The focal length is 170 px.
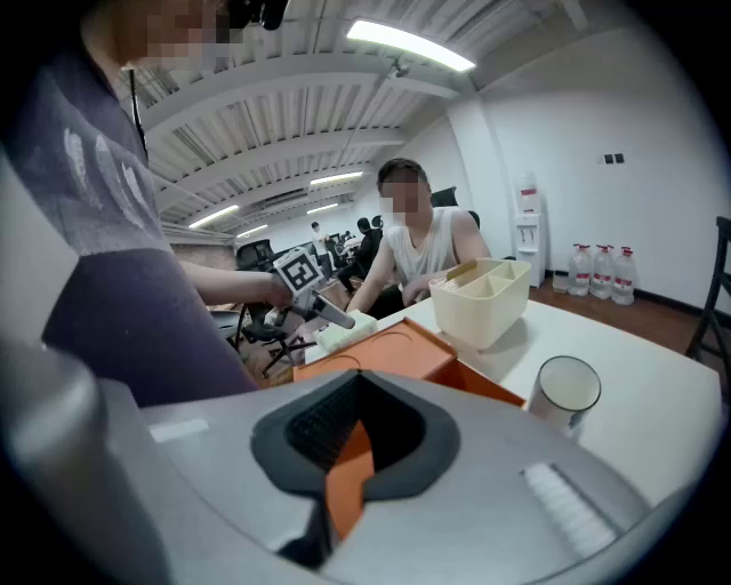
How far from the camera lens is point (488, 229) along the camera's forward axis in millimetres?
2087

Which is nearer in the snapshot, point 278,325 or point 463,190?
point 278,325

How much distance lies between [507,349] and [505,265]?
19.4cm

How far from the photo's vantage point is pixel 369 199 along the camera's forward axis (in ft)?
15.113

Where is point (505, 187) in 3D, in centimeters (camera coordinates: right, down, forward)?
(175.3, -126.6, 162.8)

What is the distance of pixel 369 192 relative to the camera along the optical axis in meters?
4.542

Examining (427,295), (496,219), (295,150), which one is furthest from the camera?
(295,150)

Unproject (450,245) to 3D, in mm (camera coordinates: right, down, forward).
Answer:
(310, -160, 584)

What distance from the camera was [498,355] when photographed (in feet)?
0.882

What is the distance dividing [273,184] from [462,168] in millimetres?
3995

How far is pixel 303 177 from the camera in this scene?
364.4cm

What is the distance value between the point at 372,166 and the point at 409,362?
15.999ft

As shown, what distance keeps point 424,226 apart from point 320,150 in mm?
2995

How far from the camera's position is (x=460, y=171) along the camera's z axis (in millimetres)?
2169

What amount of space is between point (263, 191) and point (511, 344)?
4.883m

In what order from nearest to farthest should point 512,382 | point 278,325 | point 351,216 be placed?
point 512,382 < point 278,325 < point 351,216

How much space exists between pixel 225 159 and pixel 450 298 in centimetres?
381.7

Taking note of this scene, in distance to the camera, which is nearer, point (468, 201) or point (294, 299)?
point (294, 299)

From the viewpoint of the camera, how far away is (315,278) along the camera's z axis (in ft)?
1.035

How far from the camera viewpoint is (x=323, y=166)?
3.508m

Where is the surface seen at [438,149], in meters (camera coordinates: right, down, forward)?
(1.213, -2.345, 2.301)

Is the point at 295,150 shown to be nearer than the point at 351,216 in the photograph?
Yes

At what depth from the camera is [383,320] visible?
20.66 inches
